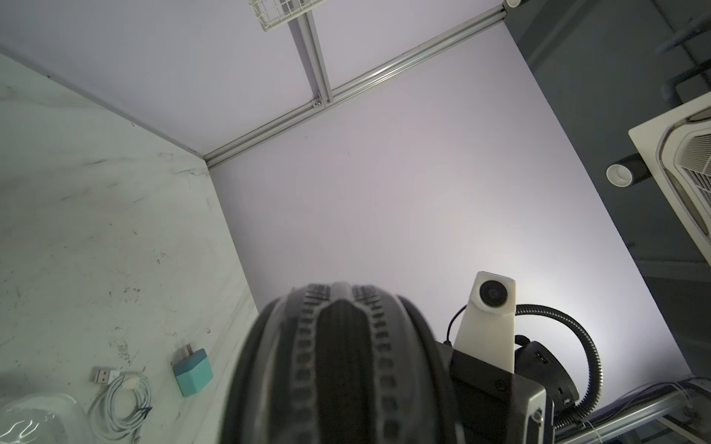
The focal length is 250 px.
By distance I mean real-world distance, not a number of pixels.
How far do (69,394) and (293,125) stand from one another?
26.37 inches

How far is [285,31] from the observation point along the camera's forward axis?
1.632 ft

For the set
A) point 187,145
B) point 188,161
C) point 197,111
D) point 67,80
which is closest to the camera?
point 67,80

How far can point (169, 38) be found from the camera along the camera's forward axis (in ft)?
1.36

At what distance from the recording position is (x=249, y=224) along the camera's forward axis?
74.1cm

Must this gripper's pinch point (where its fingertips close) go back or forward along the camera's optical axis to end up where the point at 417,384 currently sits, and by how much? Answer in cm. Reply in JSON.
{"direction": "back", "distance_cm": 3.9}

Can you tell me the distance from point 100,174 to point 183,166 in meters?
0.22

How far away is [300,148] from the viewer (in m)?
0.75

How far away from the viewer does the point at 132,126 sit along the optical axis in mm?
486

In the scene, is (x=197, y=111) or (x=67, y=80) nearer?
(x=67, y=80)

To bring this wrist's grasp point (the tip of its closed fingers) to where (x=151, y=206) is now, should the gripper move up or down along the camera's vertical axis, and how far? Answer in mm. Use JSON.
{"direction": "up", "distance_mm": 72}

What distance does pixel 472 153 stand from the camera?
27.80 inches

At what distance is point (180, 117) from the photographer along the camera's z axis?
574 mm

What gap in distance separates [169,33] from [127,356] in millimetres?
458

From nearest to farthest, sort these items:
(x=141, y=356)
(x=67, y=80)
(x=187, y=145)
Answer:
(x=141, y=356) → (x=67, y=80) → (x=187, y=145)

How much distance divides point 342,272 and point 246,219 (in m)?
0.32

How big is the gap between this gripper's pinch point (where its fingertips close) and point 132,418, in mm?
353

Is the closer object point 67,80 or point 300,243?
point 67,80

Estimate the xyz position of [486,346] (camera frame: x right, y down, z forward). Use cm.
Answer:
(11.9, 10.4, 21.8)

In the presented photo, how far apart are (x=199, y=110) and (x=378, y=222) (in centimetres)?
51.3

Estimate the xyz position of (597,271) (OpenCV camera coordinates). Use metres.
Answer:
(0.652, 0.128, 0.655)

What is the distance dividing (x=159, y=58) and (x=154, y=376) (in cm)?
47.8

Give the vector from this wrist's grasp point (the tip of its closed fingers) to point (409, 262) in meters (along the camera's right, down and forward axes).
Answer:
(0.167, 0.063, 0.603)

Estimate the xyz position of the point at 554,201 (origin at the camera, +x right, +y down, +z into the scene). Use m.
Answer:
(0.555, -0.044, 0.678)

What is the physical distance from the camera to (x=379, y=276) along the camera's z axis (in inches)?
27.63

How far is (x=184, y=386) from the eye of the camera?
358 mm

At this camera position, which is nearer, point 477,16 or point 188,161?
point 188,161
